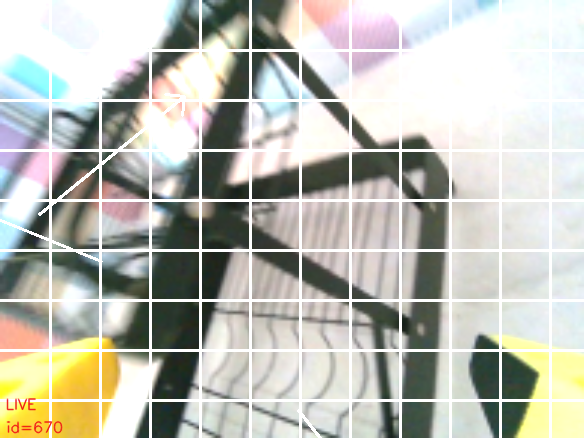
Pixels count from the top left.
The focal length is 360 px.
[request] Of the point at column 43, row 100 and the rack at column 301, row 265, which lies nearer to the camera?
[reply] the rack at column 301, row 265
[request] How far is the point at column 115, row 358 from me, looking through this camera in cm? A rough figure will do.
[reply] 9 centimeters
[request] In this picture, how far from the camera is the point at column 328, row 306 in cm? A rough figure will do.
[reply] 36 centimeters
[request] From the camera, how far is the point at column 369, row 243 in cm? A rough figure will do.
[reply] 37 centimeters
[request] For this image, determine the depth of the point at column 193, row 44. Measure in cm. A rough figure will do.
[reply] 25 centimeters
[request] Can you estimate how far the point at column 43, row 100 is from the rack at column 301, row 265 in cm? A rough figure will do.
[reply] 77 centimeters
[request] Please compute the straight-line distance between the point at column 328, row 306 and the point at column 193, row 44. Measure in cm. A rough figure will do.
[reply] 26 centimeters
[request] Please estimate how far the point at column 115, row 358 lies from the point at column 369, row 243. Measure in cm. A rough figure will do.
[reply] 30 centimeters
